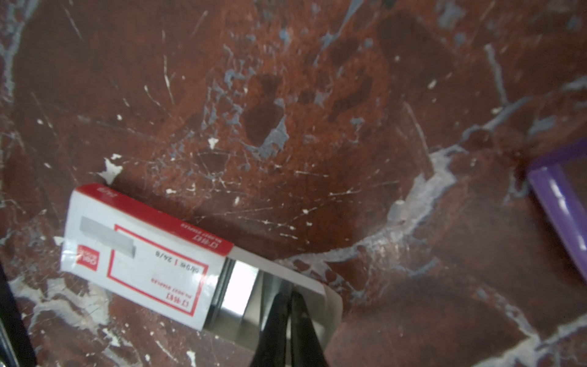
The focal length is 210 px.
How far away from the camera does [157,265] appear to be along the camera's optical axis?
0.088 metres

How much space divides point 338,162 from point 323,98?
0.023 meters

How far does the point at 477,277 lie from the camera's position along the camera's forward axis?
84 millimetres

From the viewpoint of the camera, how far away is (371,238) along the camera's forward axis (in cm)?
8.6

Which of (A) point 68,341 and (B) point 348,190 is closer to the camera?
(B) point 348,190

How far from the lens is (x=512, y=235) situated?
0.079 metres

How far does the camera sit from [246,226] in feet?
0.302

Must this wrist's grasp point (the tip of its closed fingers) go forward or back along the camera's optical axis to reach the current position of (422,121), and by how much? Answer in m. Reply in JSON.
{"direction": "back", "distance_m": 0.019}

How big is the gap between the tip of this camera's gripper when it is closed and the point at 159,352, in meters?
0.081

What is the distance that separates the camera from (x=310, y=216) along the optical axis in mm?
88

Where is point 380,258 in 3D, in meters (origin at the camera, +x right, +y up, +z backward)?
(0.040, -0.029, -0.088)

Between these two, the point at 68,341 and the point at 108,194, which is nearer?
the point at 108,194

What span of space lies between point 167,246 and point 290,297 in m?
0.056

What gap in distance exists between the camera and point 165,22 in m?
0.078

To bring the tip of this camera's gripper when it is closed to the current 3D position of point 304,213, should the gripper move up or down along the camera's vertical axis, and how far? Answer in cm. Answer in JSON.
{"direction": "up", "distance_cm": 3.9}

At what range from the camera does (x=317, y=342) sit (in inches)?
2.60

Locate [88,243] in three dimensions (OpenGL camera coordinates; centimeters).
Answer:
(-8.7, -2.4, -9.1)

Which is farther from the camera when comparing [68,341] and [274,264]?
[68,341]

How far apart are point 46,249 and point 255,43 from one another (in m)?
0.145

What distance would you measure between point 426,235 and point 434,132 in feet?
0.125

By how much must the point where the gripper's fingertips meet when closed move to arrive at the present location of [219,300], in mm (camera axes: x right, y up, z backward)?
(-30, 0, -2)

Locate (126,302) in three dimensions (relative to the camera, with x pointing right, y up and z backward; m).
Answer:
(-0.085, -0.059, -0.110)

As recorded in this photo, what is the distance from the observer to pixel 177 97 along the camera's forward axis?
0.084 m

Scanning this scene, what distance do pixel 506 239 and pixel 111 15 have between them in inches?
6.84

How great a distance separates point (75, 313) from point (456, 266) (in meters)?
0.195
